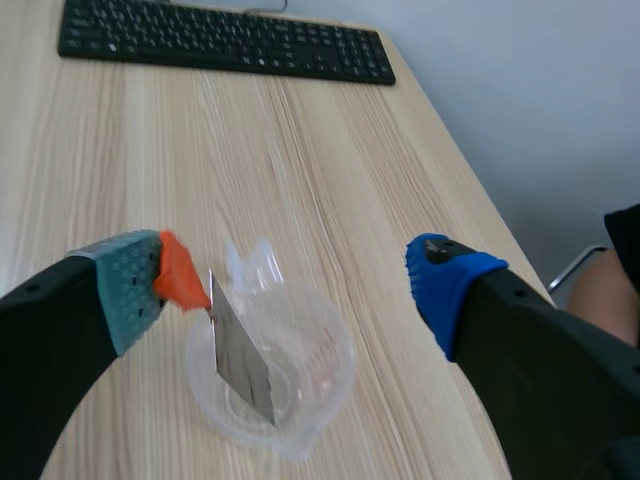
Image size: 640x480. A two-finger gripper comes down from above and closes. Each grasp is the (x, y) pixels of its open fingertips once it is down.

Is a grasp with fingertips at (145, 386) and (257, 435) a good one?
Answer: No

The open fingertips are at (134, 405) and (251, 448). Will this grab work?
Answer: No

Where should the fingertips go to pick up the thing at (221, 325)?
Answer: [[183, 322], [259, 340]]

